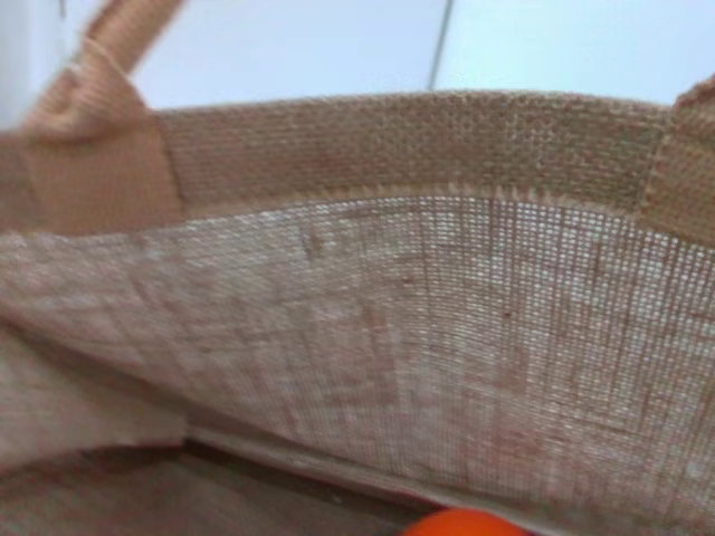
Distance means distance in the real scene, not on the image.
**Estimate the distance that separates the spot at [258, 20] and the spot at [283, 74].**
about 60 millimetres

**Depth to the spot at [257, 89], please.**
about 703 millimetres

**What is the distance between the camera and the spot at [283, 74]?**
about 703 millimetres

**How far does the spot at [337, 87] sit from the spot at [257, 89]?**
about 87 millimetres

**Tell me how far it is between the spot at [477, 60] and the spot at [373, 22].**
about 118 millimetres

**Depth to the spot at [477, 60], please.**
about 667 millimetres

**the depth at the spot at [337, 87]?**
about 731 millimetres

